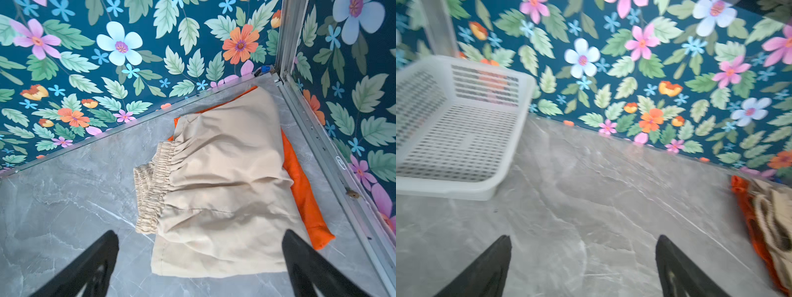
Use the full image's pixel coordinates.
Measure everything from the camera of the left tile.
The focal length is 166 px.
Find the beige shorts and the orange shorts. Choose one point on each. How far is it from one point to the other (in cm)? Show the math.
Beige shorts: at (227, 180), depth ≈ 30.7 cm
Orange shorts: at (301, 190), depth ≈ 28.1 cm
Difference in the image plane ≈ 12.0 cm
Depth difference = 30.7 − 28.1 = 2.6 cm
Total distance = √(difference in the image plane² + depth difference²) = √(12.0² + 2.6²) = 12.3 cm
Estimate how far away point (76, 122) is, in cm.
50.2
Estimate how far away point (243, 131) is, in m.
0.310
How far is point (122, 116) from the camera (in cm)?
51.5
